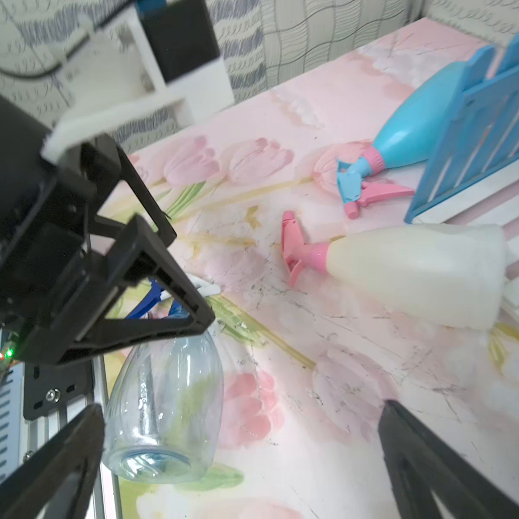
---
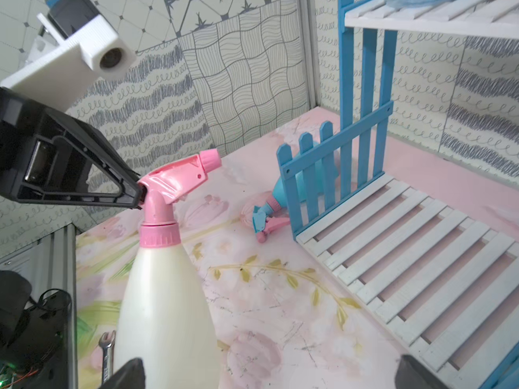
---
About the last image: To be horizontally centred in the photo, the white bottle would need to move right.
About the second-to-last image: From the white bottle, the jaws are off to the left as seen in the photo.
